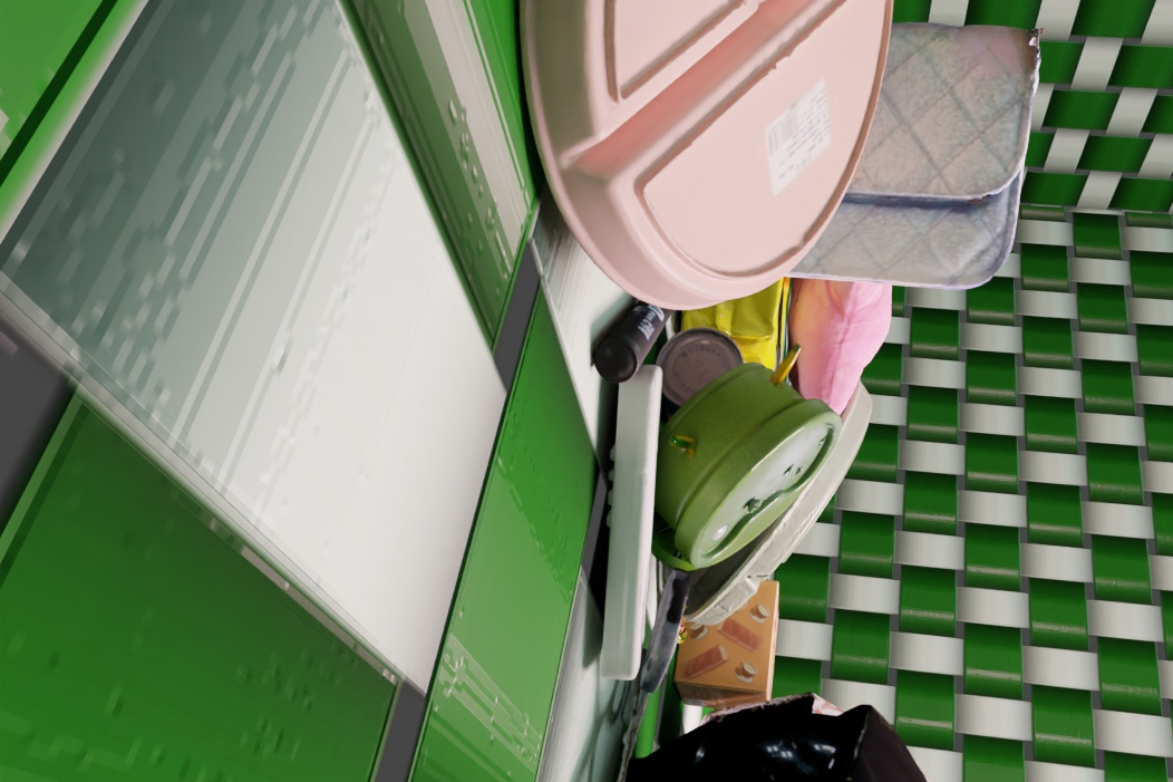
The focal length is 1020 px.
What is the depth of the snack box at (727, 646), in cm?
87.2
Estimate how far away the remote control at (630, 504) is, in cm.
49.5
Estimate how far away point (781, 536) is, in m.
0.768
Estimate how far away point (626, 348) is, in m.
0.488
